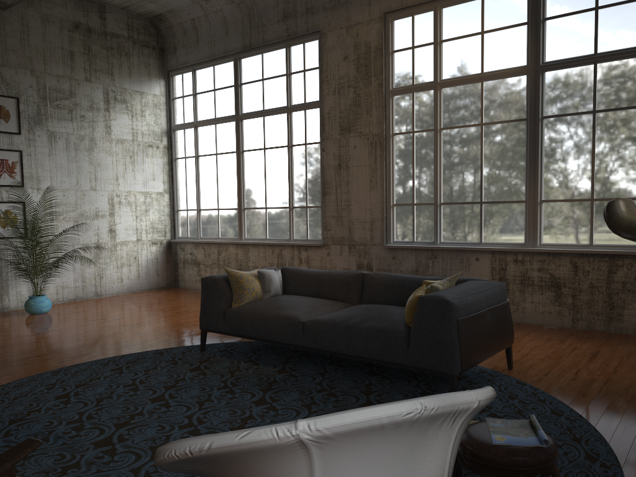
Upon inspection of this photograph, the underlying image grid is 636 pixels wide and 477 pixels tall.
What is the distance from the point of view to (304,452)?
1.27 meters

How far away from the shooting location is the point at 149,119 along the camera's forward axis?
10738 mm

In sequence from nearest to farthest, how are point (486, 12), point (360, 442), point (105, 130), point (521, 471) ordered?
point (360, 442) → point (521, 471) → point (486, 12) → point (105, 130)

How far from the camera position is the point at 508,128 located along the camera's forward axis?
23.3 feet

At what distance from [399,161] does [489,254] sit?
6.25ft

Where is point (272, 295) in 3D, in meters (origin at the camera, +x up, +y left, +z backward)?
(-0.42, 0.48, -5.86)

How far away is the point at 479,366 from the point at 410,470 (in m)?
4.08

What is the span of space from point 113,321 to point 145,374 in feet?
9.58

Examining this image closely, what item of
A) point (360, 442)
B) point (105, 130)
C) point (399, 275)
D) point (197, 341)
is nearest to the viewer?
point (360, 442)

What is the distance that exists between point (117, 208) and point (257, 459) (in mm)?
9710

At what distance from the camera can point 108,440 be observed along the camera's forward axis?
3.62m

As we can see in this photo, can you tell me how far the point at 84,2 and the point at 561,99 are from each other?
26.2ft

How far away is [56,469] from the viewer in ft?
10.5

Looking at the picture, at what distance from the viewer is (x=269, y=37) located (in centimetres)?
931

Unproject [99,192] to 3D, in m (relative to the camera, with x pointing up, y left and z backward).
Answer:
(1.14, 3.95, -9.92)

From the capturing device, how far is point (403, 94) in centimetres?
798

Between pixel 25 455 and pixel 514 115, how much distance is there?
6.66 meters

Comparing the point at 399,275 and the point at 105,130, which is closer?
the point at 399,275

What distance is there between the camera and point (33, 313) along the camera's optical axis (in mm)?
8316

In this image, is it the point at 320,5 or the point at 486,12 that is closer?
the point at 486,12

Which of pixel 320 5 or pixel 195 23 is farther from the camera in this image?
pixel 195 23

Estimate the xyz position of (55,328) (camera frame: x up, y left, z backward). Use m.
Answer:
(-0.96, 3.47, -7.28)

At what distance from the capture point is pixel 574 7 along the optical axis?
21.5ft
